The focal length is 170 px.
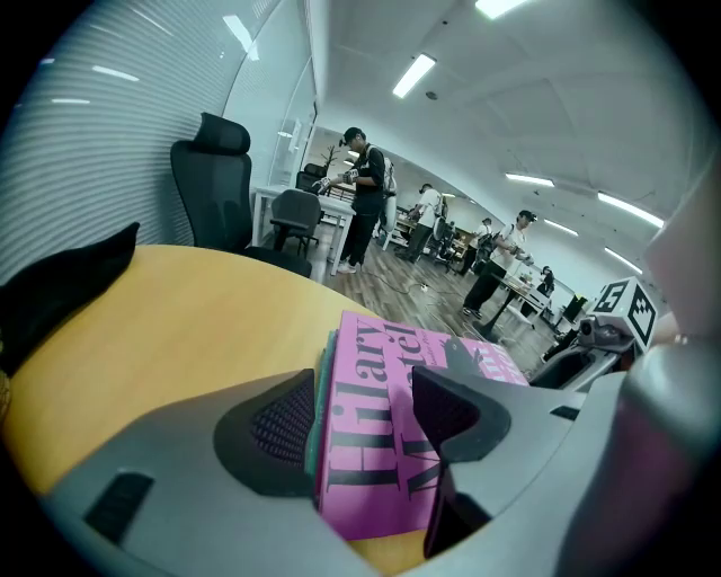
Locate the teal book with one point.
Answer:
[321,406]

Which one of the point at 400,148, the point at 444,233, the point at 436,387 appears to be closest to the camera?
the point at 436,387

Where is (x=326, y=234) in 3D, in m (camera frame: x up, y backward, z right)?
(1.010, -3.154, -0.686)

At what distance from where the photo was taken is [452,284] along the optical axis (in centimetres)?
321.8

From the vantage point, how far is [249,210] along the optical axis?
84.2cm

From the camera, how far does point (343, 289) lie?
176.1 cm

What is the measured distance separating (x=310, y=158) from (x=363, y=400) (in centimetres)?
424.0

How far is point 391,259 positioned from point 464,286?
177.4cm

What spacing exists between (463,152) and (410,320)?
4211mm

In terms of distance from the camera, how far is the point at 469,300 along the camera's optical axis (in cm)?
227.6

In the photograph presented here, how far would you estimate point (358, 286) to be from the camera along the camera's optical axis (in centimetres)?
191.0

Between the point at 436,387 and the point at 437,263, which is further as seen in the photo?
the point at 437,263

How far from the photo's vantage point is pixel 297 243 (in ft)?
7.509

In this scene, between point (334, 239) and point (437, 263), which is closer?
point (334, 239)

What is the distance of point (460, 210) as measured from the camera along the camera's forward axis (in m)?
4.021

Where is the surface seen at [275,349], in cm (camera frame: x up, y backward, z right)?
(-6.9, -17.0, -9.5)

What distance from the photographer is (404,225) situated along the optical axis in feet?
12.332

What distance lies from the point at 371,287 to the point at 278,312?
1788 millimetres
